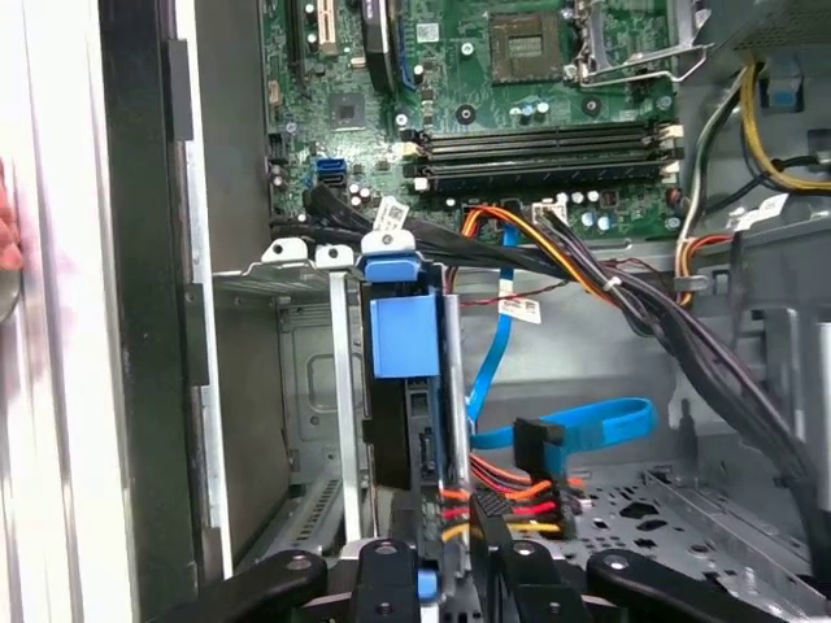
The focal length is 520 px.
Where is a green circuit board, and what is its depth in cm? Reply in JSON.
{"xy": [466, 88], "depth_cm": 31.0}
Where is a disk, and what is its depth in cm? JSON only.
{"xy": [404, 377], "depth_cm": 17.3}
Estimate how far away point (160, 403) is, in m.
0.154
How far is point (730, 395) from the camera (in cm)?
20.2
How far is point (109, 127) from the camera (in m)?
0.154
